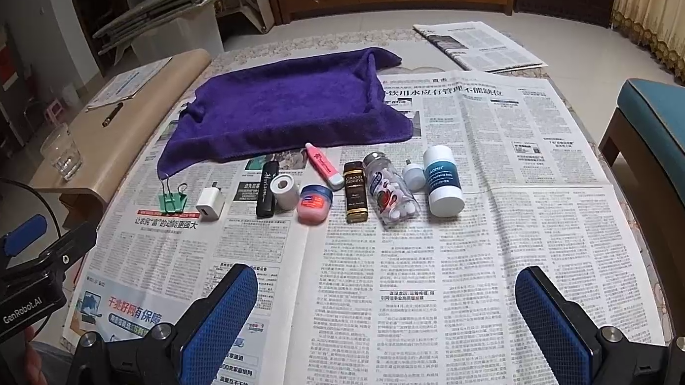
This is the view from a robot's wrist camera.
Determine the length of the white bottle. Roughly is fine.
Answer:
About 3 inches.
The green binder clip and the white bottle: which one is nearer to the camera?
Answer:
The white bottle.
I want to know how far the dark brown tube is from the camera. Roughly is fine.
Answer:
About 13 inches.
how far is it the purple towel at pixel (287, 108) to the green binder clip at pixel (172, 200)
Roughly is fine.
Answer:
About 9 inches.
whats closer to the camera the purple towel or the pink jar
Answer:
The pink jar.
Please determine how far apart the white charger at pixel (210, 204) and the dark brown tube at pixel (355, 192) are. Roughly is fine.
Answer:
About 7 inches.
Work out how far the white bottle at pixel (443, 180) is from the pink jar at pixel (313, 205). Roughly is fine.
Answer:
About 5 inches.
